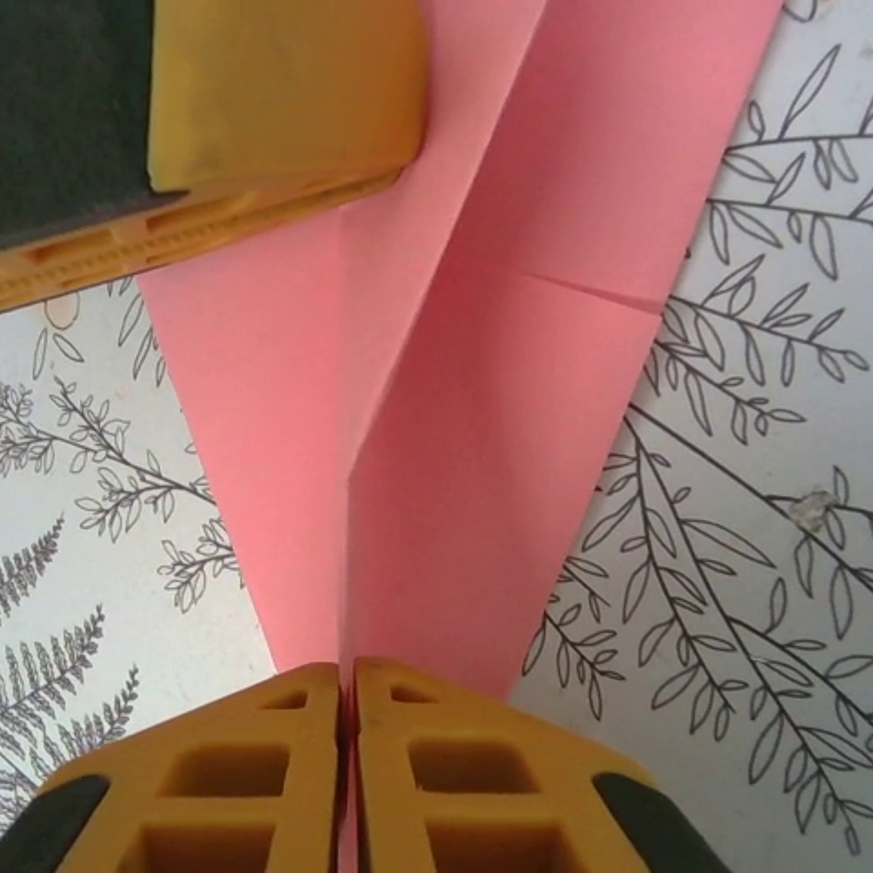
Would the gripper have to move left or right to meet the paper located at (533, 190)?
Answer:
Right
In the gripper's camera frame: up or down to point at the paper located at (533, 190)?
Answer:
Up
